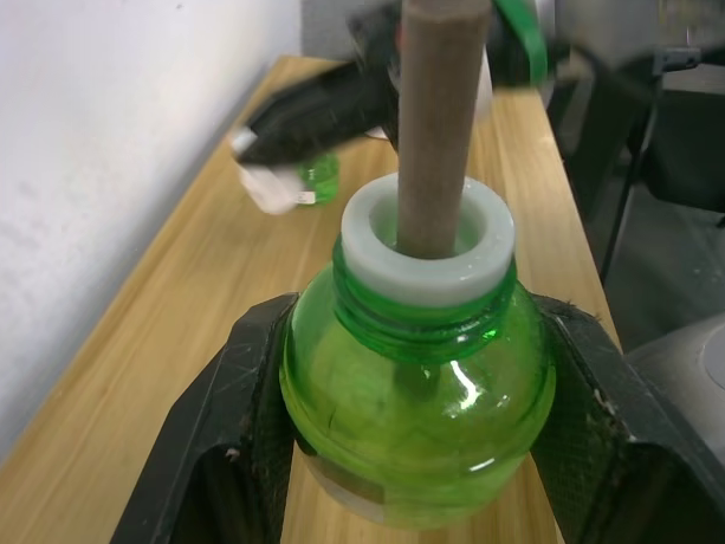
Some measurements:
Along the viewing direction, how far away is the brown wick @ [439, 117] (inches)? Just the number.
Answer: 2.0
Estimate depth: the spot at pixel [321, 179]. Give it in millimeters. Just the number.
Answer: 330
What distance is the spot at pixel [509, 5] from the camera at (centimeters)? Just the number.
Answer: 19.1
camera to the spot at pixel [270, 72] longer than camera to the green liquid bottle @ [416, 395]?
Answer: yes
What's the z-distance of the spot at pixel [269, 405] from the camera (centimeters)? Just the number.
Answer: 6.5
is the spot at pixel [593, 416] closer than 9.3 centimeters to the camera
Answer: yes
